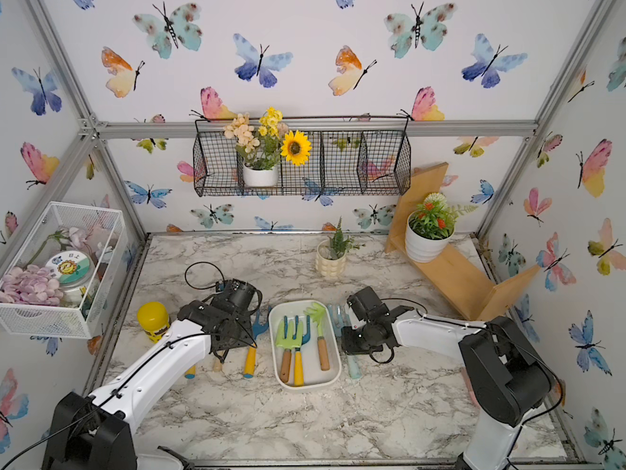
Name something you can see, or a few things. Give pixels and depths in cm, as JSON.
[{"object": "wooden stand", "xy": [458, 277], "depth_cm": 103.3}, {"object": "small woven pot plant", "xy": [331, 254], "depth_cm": 104.4}, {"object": "white pot red green plant", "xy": [428, 233], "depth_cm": 96.7}]
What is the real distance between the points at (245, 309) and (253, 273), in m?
0.460
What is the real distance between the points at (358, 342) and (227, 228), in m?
0.650
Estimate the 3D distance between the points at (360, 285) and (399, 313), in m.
0.395
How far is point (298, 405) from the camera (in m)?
0.870
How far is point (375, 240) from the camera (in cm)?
122.6
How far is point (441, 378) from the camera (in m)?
0.915
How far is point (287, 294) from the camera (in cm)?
107.9
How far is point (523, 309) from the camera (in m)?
1.059
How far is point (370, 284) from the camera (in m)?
1.110
